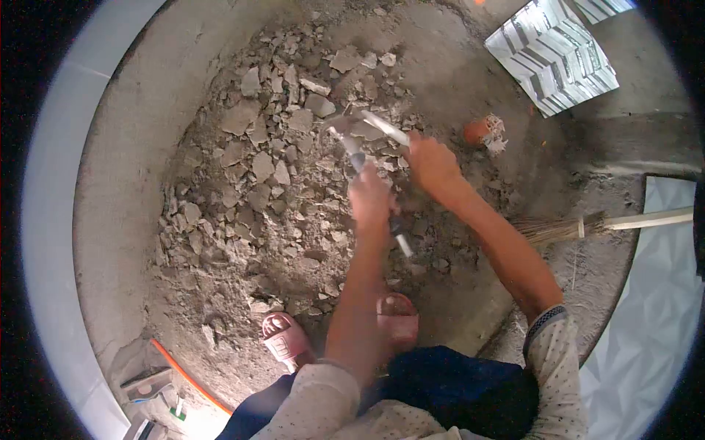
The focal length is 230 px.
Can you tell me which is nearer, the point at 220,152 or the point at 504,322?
the point at 504,322

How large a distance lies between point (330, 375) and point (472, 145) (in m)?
0.54

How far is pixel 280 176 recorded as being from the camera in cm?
43.8

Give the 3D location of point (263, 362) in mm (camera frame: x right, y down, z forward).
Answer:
(-297, 401, 511)

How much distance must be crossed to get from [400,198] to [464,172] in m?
0.17

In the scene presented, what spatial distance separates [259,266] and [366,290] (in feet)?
0.92

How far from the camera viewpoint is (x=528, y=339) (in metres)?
0.20

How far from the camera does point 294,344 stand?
0.46 metres

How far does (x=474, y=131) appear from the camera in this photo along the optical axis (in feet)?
1.51

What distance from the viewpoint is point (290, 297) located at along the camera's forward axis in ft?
1.56

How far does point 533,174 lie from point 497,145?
211mm

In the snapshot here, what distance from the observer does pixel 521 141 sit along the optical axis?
489 mm

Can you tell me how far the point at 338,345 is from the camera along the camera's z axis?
29.6cm

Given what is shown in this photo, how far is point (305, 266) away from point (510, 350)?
0.45 m

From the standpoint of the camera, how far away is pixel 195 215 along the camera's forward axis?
398 mm

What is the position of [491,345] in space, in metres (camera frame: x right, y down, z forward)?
(0.204, 0.201, 0.291)

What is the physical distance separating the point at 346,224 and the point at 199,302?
468 mm

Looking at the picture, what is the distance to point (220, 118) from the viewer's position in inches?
15.68

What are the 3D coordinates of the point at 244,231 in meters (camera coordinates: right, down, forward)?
(-0.257, 0.017, 0.427)
